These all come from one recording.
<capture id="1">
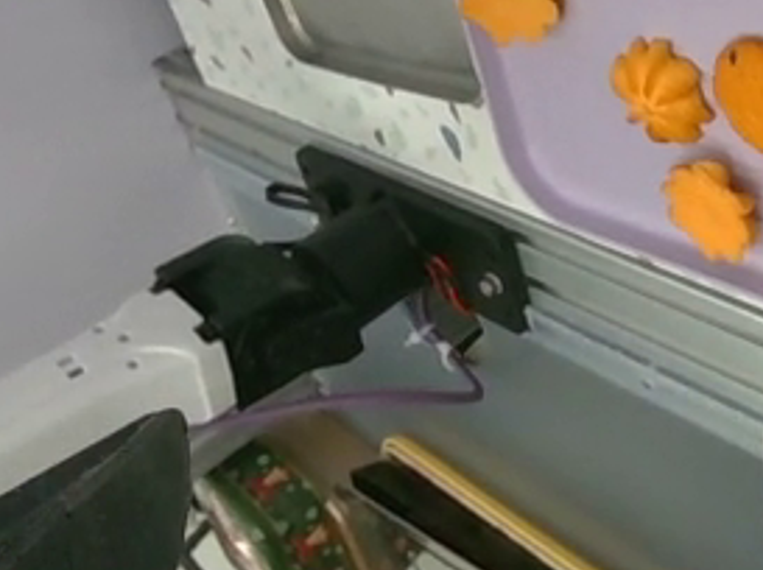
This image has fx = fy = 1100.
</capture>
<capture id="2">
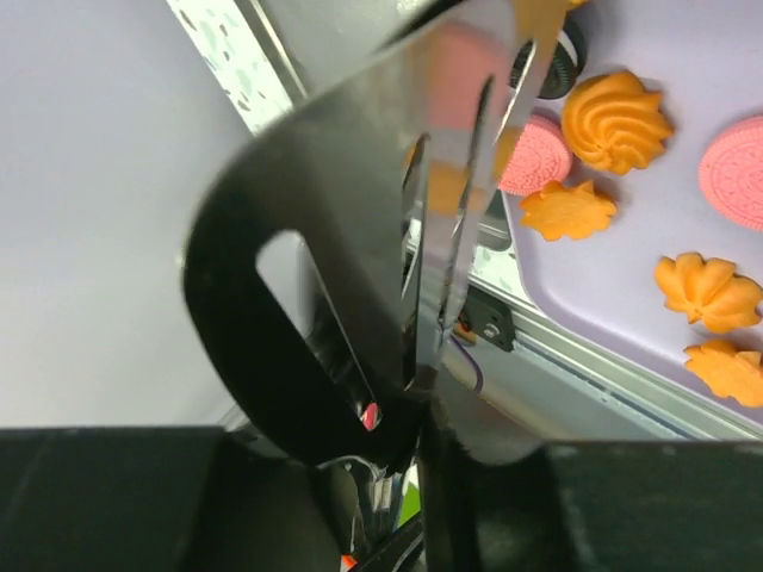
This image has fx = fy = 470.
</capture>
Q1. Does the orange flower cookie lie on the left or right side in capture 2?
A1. right

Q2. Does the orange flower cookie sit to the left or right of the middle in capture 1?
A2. right

